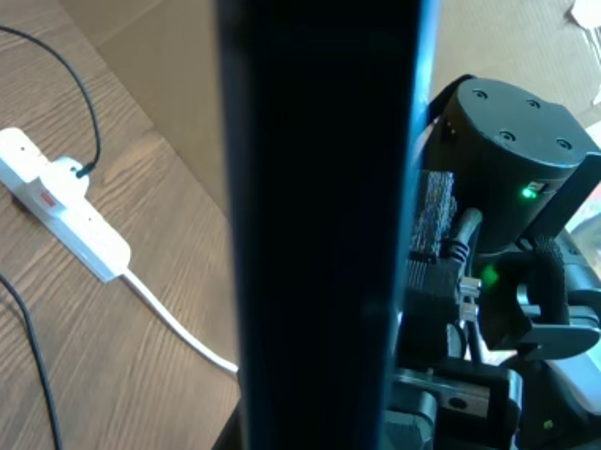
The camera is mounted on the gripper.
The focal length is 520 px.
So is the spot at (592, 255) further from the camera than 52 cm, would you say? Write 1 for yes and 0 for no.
1
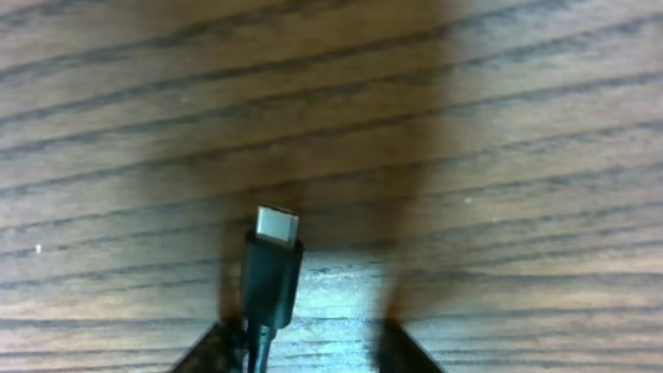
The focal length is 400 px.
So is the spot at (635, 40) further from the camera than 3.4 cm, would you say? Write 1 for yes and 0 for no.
1
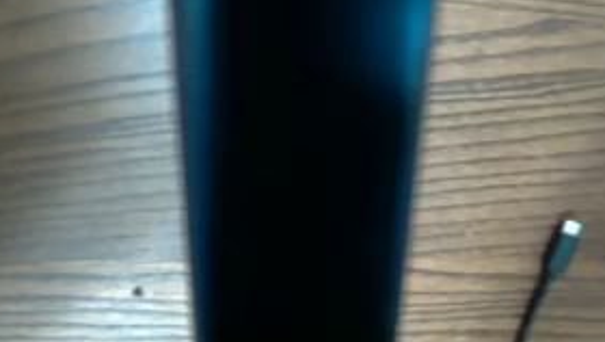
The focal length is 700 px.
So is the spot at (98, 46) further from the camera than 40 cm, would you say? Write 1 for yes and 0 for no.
0
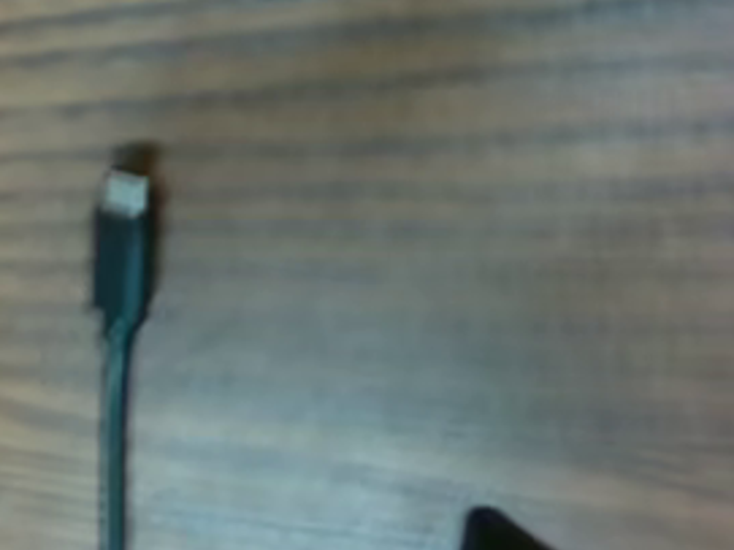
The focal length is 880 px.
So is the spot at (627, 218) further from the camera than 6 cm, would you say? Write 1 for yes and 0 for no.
1
